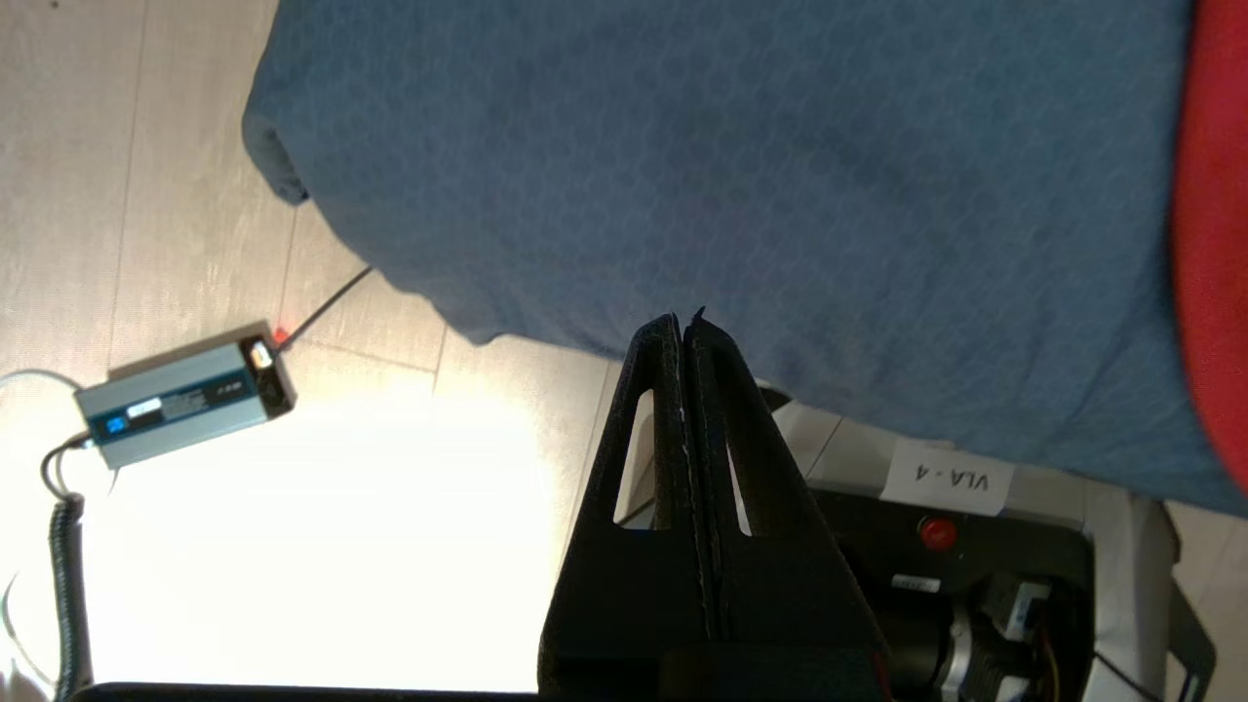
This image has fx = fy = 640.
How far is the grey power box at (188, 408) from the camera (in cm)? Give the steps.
Physical size ≈ 9.8 cm
Opposite edges: (172, 360), (199, 441)
Size in the image = √((199 - 172)² + (441 - 360)²) = 85 px
Distance = focal length × physical size / size in the image = 640 × 9.8 / 85 = 73.8 cm
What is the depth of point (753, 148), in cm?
17.6
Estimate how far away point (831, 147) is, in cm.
17.2
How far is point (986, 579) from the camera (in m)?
0.584
